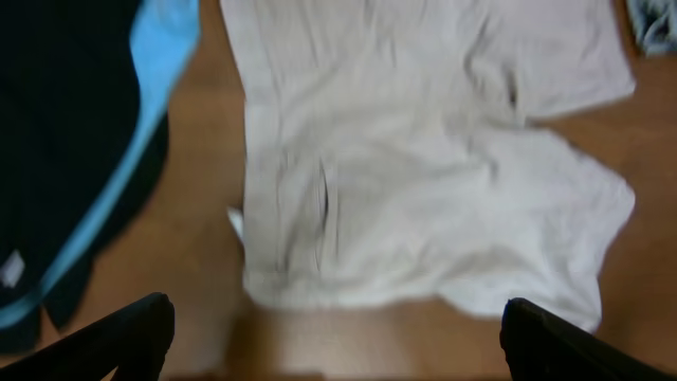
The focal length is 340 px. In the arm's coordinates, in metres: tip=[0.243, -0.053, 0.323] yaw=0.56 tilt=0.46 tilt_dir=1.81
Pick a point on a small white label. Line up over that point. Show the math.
Small white label: pixel (13, 268)
Spot straight below the gripper: (298, 212)
Offset right in the image: about -0.301 m
Offset up in the image: about -0.058 m
Image right, in the arm's axes = (cos(yaw), sin(yaw)) = (cos(0.56), sin(0.56)) = (0.847, 0.531)
Image up, in the arm's axes = (-sin(yaw), cos(yaw)) = (-0.531, 0.847)
Move = offset right * image right + offset up * image up = -0.301 * (0.847, 0.531) + (-0.058) * (-0.531, 0.847) = (-0.224, -0.209) m
New position = tip + move = (0.243, -0.053) + (-0.224, -0.209) = (0.019, -0.262) m
Distance to move = sqrt((-0.224)^2 + (-0.209)^2) = 0.306 m
Lined up already (within 0.02 m)? 0.306 >= 0.02, so no
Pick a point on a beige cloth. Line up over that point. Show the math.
Beige cloth: pixel (419, 199)
Spot straight below the gripper: (298, 212)
Offset right in the image: about 0.157 m
Offset up in the image: about 0.016 m
Image right, in the arm's axes = (cos(yaw), sin(yaw)) = (cos(0.56), sin(0.56)) = (0.847, 0.531)
Image up, in the arm's axes = (-sin(yaw), cos(yaw)) = (-0.531, 0.847)
Move = offset right * image right + offset up * image up = 0.157 * (0.847, 0.531) + 0.016 * (-0.531, 0.847) = (0.124, 0.097) m
New position = tip + move = (0.243, -0.053) + (0.124, 0.097) = (0.367, 0.044) m
Distance to move = sqrt(0.124^2 + 0.097^2) = 0.157 m
Lined up already (within 0.02 m)? 0.157 >= 0.02, so no
